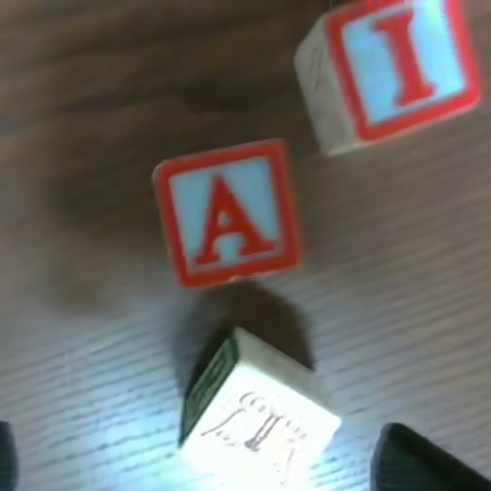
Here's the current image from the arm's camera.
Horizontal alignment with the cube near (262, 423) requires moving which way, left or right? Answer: The cube near (262, 423)? right.
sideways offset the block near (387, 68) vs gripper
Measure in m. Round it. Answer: Probably 0.04 m to the right.
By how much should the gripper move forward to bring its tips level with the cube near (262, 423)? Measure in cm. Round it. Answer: It's 2 cm.
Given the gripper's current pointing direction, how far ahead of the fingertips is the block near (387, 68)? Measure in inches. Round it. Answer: About 2 in.
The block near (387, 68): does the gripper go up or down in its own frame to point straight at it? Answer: It's up in the gripper's frame.
